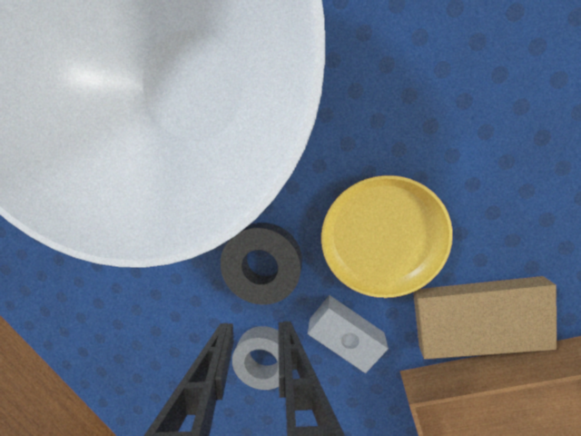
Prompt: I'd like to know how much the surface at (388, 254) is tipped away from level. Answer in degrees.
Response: 0 deg

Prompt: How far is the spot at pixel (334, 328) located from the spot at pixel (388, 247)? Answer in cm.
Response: 8.2 cm

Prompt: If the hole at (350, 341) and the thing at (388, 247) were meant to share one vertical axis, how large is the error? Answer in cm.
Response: 9.2 cm

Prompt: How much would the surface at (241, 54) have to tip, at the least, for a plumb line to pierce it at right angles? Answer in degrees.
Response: 38 deg

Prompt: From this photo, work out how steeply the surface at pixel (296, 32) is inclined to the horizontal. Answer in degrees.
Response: 62 deg

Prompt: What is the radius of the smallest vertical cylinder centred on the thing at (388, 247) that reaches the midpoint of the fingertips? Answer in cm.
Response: 7.3 cm

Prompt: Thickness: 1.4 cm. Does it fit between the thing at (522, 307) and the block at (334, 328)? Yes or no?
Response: yes

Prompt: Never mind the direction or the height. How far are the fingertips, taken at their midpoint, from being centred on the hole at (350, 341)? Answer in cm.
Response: 10.2 cm

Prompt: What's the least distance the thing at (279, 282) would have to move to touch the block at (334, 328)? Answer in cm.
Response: 3.2 cm

